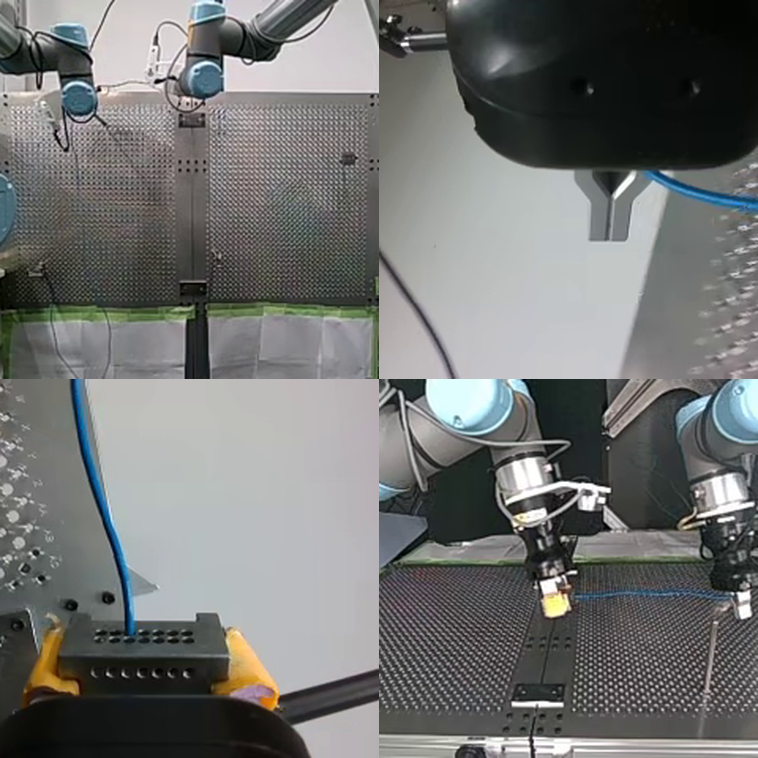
Estimate the camera's range to the surface at (346, 512). Roughly is fine. Answer: About 447 mm.
please estimate depth for the surface at (316, 493)
Roughly is fine. Answer: About 435 mm.
Quick one: depth of the surface at (302, 575)? Roughly is fine. Answer: About 442 mm.
How far apart, point to point, are the surface at (171, 509) and the surface at (225, 619)? Roughly is fine. Answer: About 109 mm.
